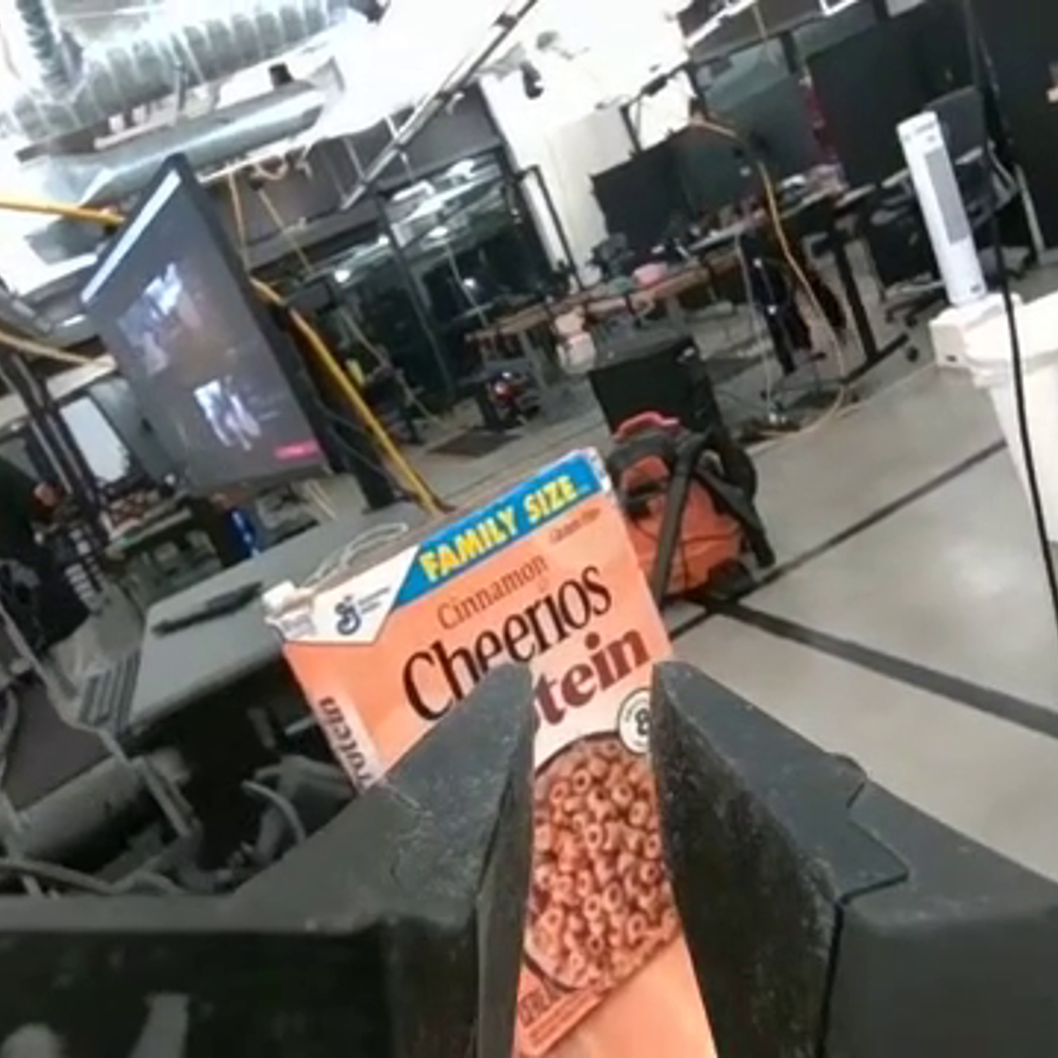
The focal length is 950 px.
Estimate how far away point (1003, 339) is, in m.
2.47
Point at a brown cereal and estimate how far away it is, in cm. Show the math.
Position in the image: (606, 924)
Endpoints: (603, 739), (603, 988)
Apparent size = 988 − 739 = 249 px
True size ≈ 14.8 cm
Distance = focal length × true size / apparent size = 950 × 14.8 / 249 = 56.5 cm
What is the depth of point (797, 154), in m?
4.44
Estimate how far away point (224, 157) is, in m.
5.38
